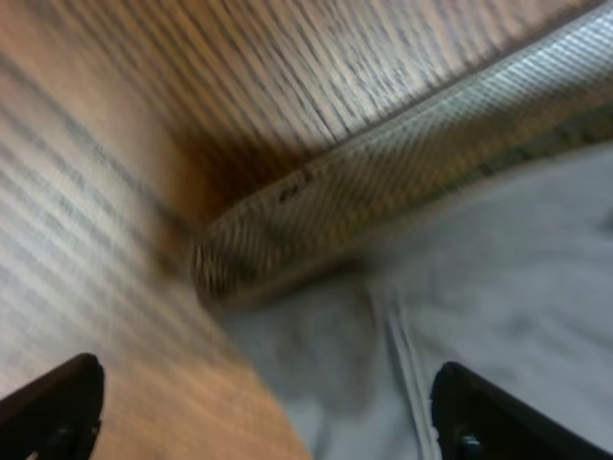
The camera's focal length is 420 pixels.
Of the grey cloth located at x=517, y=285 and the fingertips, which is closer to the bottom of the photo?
the fingertips
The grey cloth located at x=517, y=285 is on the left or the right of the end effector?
right
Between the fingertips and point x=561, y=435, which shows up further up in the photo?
the fingertips
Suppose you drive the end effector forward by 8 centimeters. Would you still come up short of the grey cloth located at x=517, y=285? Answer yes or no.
no
